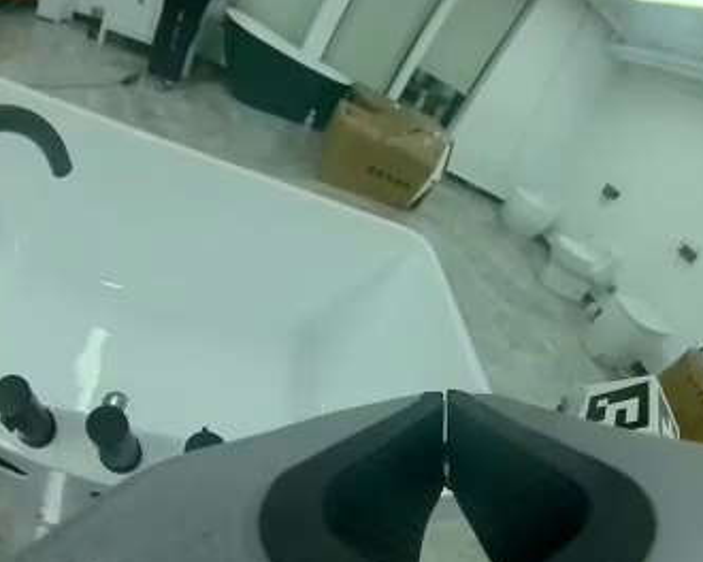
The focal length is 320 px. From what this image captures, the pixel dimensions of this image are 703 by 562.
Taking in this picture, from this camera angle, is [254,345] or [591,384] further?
[591,384]

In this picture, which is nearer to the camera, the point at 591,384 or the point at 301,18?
the point at 591,384

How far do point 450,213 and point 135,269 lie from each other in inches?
97.50

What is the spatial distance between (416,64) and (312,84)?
50.01 inches

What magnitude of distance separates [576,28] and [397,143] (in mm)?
2877

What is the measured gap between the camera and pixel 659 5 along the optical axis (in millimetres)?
1422

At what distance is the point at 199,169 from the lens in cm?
78.6

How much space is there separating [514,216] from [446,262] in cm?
164.4

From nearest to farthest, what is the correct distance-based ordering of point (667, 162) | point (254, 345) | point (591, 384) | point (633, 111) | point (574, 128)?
point (254, 345)
point (591, 384)
point (667, 162)
point (633, 111)
point (574, 128)

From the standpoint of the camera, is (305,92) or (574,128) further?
(574,128)

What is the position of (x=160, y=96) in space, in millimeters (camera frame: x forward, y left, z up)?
(2066, 1465, 1269)

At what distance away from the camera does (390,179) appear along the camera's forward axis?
2187mm

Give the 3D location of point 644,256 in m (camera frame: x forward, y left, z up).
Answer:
(2.177, -2.647, 0.140)

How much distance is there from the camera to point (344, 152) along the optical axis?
6.689 ft

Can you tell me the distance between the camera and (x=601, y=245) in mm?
2361

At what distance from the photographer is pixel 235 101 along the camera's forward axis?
2552 mm

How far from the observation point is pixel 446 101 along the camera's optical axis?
3146 mm

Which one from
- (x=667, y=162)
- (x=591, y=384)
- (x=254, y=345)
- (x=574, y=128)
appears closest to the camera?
(x=254, y=345)

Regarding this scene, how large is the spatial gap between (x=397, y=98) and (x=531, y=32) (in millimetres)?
1708

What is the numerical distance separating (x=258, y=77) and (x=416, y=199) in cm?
168.4

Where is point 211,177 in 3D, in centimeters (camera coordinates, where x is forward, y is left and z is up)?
(80.2, 36.7, 25.3)

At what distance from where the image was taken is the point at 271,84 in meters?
2.448

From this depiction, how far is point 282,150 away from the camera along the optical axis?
226.7 cm
